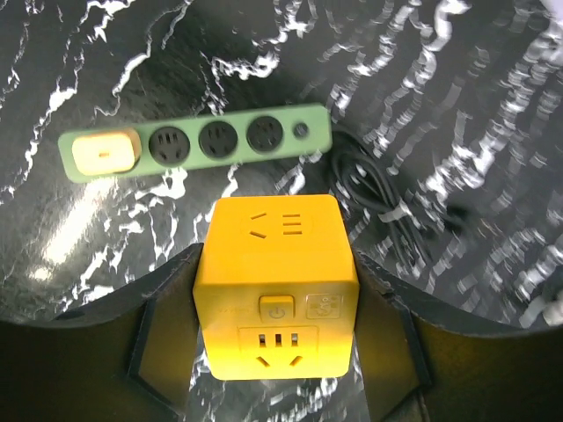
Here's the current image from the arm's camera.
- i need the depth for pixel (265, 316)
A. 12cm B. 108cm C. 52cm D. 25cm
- A. 12cm
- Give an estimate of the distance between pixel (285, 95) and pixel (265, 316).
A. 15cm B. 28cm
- B. 28cm
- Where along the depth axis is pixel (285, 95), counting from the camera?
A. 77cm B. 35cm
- B. 35cm
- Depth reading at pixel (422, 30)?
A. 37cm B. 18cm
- A. 37cm
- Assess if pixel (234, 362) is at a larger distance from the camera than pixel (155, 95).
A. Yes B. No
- B. No
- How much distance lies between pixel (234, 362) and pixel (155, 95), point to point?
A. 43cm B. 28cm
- B. 28cm
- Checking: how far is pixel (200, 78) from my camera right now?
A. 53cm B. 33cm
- B. 33cm
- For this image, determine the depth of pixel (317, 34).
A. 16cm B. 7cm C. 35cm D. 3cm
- C. 35cm
